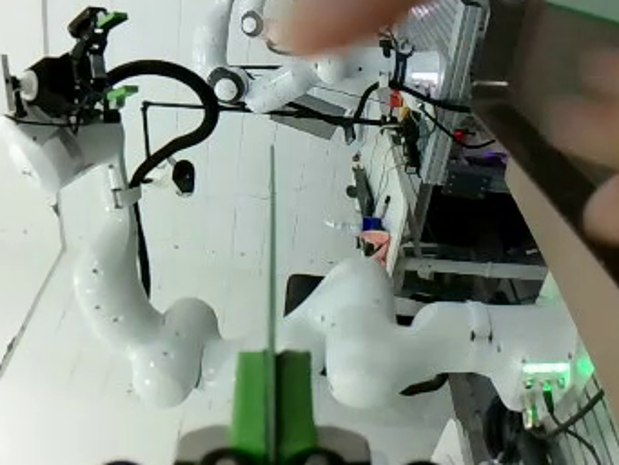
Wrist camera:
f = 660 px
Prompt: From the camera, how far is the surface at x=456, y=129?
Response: 2.13m

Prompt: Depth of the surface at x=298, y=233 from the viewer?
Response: 3.80m

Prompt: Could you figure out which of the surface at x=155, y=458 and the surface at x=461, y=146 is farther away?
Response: The surface at x=155, y=458

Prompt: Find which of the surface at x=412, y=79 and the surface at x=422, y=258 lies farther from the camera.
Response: The surface at x=422, y=258

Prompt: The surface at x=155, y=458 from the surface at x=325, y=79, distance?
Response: 1.99m

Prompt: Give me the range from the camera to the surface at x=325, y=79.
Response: 1.86m

